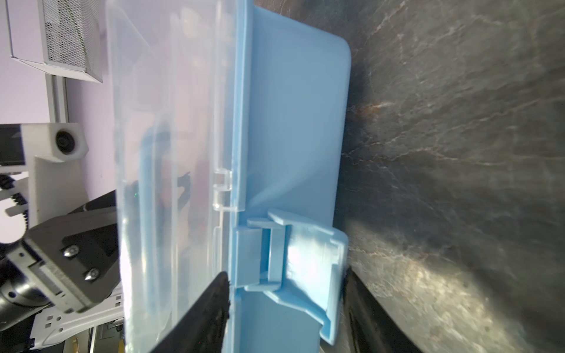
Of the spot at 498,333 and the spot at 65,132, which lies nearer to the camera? The spot at 498,333 is closest.
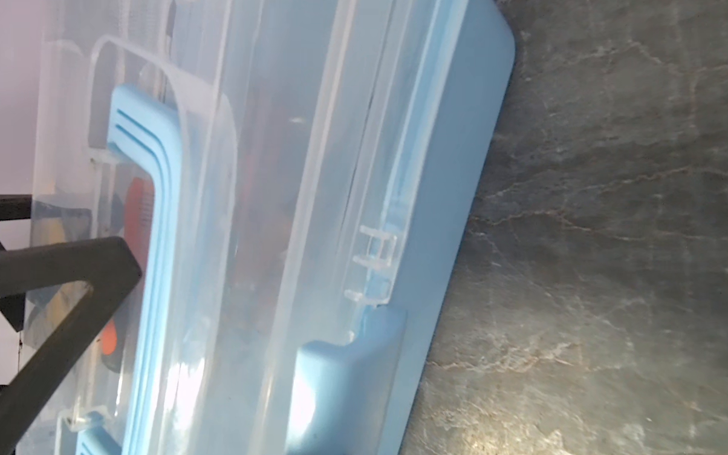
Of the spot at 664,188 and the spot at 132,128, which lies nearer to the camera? The spot at 132,128 is closest.
